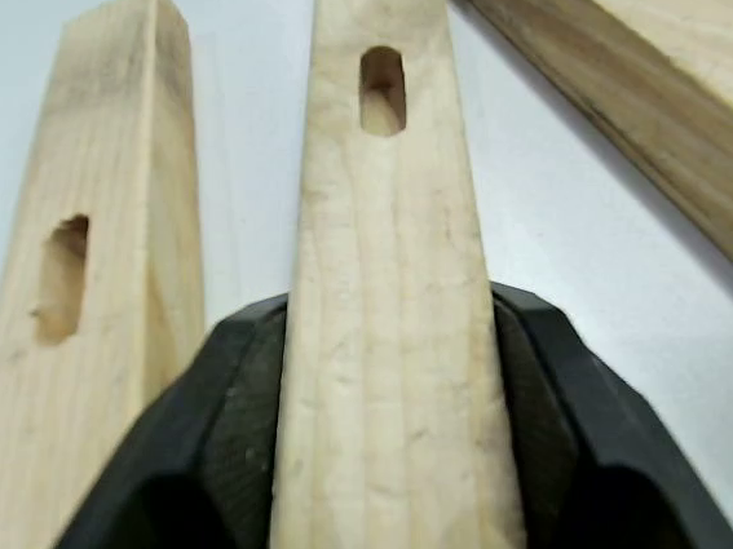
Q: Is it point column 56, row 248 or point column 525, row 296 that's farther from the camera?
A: Point column 56, row 248.
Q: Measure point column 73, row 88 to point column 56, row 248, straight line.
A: 6.0 centimetres.
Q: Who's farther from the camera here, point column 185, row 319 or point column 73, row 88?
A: Point column 73, row 88.
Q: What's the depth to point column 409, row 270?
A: 8.0 centimetres.
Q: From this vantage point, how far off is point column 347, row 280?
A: 8.0 centimetres.
